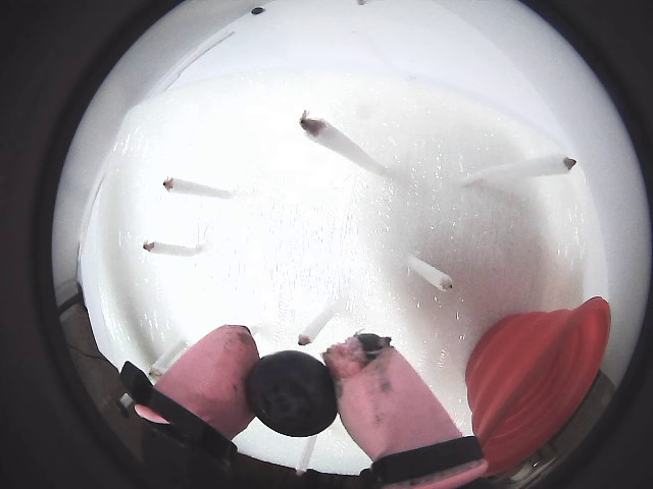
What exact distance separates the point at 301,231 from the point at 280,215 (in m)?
0.012

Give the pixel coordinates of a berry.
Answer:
(290, 392)

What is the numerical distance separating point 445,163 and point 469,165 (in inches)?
0.41

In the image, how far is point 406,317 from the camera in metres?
0.160

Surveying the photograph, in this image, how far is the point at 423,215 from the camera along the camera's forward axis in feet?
0.513

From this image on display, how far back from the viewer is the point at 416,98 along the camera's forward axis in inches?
6.04

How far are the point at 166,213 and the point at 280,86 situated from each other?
76mm

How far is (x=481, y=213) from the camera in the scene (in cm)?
15.5

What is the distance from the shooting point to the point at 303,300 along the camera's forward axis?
0.161m

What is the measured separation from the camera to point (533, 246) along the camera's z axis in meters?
0.154

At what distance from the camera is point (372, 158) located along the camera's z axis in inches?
6.12

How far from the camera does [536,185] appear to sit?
0.502 feet

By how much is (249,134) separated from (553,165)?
13.2 centimetres

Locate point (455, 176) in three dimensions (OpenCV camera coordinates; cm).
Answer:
(6.9, -4.0, 15.5)

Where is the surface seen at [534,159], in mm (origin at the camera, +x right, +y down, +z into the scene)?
(101, -46, 153)
